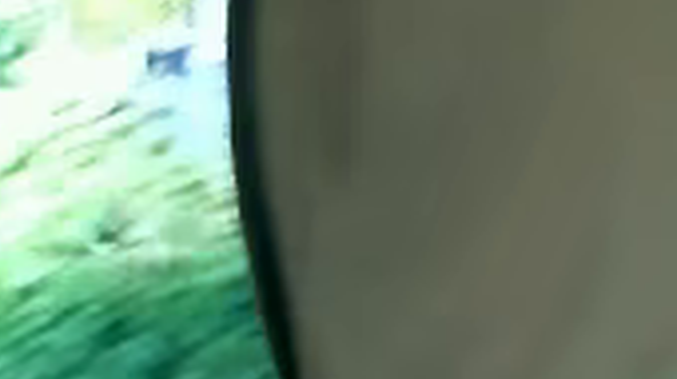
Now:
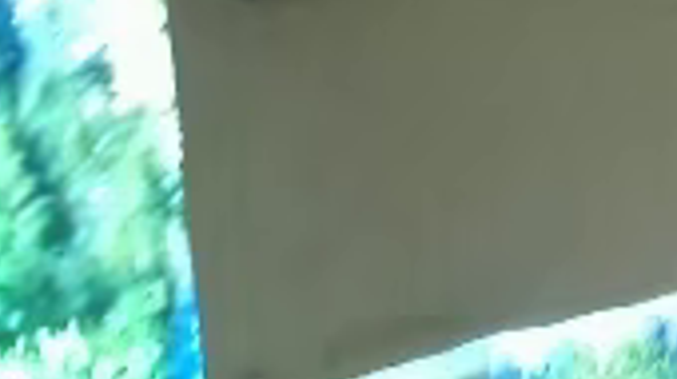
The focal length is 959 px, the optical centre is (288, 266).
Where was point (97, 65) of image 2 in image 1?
out of view
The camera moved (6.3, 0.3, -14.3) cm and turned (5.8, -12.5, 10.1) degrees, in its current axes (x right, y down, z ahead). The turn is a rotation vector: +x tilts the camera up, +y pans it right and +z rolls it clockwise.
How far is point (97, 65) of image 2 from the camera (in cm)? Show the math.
In image 1: out of view, so can't triangulate
Estimated depth ≈ 28.6 cm
